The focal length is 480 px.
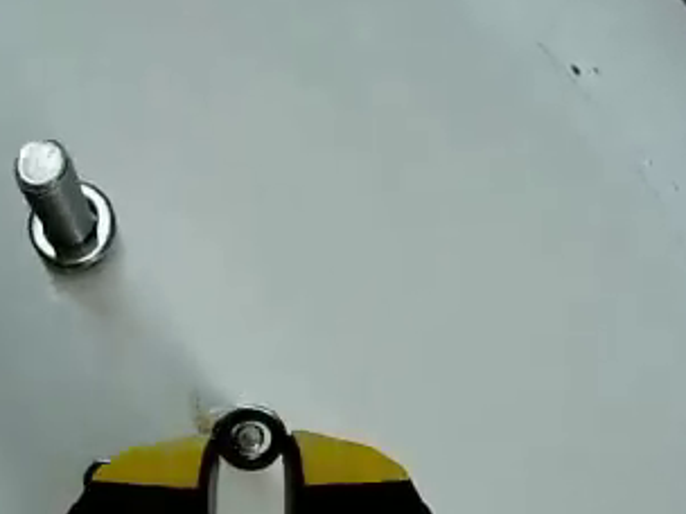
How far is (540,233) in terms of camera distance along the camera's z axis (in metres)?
0.265

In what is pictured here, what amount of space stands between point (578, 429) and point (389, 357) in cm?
12.9

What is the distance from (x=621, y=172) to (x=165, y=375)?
339mm

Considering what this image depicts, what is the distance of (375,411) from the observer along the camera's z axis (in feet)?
0.651

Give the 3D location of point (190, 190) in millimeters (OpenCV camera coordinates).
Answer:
(-67, -30, 203)

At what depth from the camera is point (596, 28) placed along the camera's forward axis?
0.398m

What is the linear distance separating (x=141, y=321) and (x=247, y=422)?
77 millimetres

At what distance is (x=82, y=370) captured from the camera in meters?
0.163

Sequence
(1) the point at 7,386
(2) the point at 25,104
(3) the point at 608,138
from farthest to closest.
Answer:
(3) the point at 608,138 > (2) the point at 25,104 > (1) the point at 7,386

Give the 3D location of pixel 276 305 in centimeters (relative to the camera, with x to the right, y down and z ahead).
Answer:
(-2.8, 2.1, 19.9)

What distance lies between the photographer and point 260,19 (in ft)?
0.825

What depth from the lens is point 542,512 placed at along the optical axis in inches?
8.30

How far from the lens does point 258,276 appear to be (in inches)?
7.88

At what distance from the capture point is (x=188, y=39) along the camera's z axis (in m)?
0.230

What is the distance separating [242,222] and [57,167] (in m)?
0.094

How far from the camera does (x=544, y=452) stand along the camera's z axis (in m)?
0.221

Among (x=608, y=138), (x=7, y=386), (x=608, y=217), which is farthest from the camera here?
(x=608, y=138)

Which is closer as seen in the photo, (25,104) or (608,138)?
(25,104)

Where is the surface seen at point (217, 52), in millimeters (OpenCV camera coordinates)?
(-64, -111, 233)

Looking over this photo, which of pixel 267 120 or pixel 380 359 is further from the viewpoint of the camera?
pixel 267 120

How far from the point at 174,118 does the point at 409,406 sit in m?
0.174

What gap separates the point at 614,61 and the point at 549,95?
0.497ft
